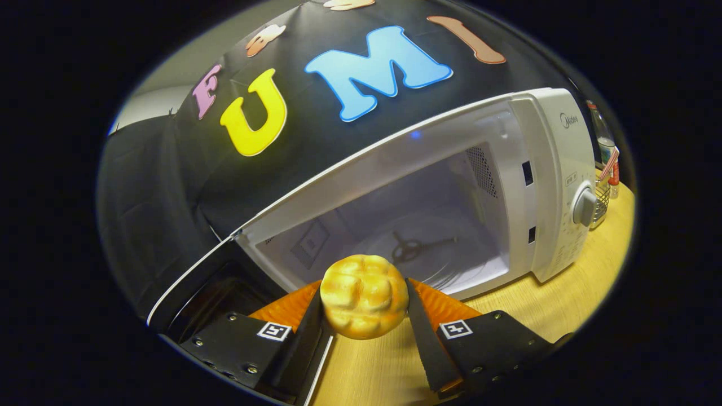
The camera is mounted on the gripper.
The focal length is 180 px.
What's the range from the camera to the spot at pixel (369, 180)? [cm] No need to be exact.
Its depth is about 12 cm.
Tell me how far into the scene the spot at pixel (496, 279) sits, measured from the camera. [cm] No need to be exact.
Roughly 16 cm.
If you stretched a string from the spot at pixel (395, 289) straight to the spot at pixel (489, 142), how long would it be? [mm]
I get 131 mm.
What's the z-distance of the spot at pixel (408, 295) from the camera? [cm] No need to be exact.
Maybe 11 cm.
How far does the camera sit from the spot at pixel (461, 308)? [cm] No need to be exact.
The camera is 8 cm from the spot at pixel (461, 308).
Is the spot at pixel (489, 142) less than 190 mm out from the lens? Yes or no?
yes
